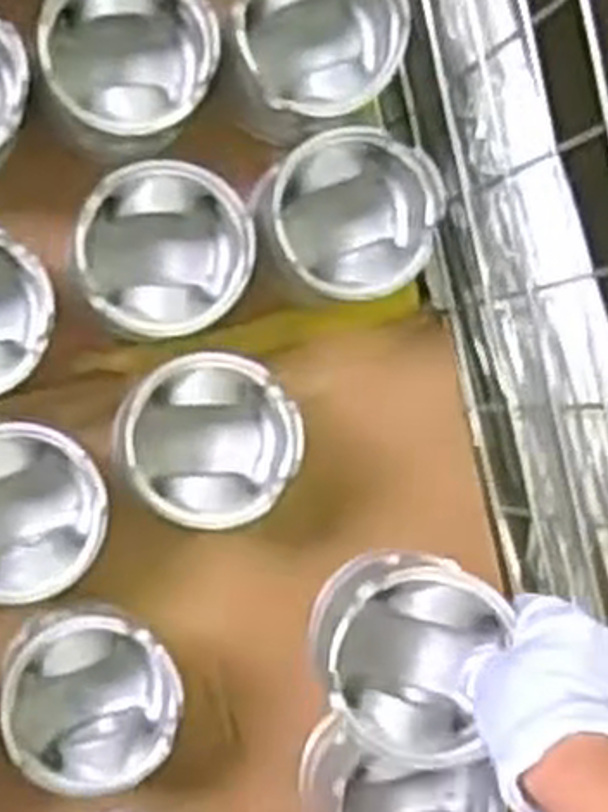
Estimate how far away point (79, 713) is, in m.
0.681
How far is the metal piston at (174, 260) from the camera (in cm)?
71.7
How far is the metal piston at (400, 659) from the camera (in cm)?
62.4
